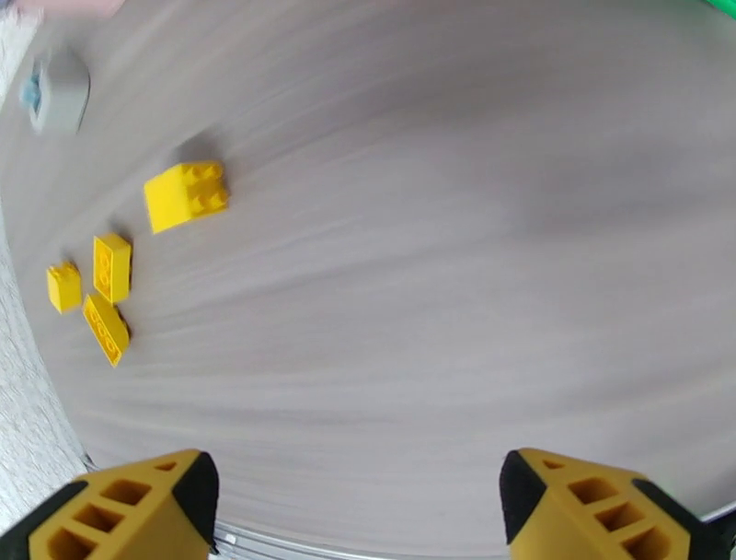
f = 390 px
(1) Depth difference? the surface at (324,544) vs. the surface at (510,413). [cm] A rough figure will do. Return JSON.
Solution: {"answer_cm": 10}
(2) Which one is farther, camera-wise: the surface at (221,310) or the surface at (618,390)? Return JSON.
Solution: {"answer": "surface at (221,310)"}
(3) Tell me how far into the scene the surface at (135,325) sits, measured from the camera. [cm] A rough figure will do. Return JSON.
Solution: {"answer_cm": 29}
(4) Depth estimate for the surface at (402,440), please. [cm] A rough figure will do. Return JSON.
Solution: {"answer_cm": 22}
